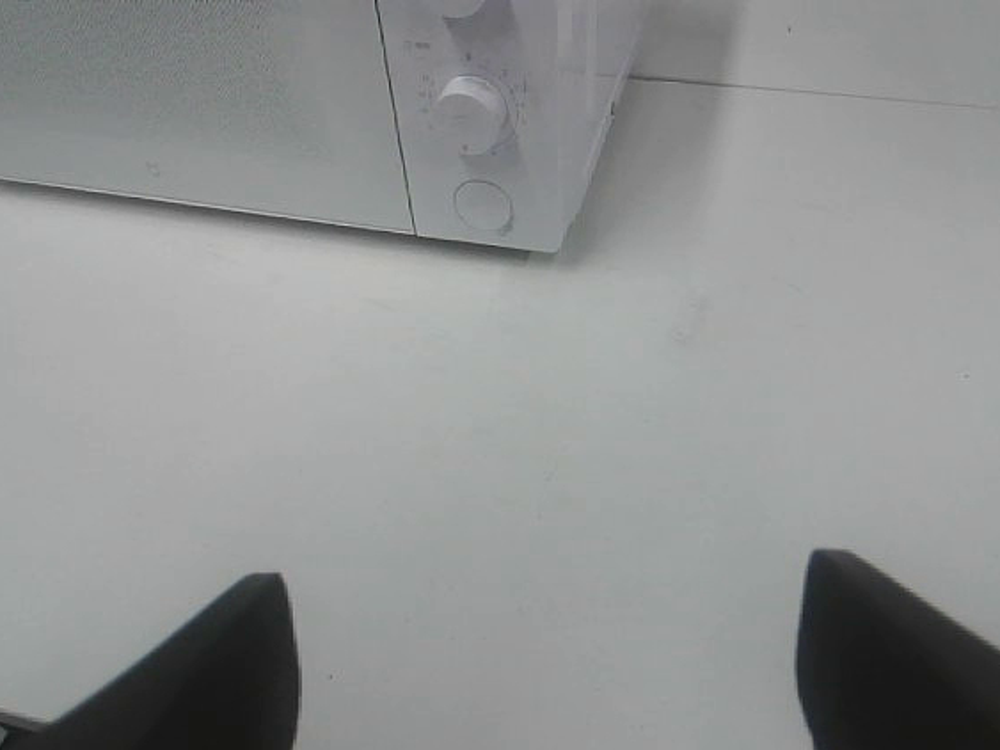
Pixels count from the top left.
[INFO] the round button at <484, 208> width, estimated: 3.4 centimetres.
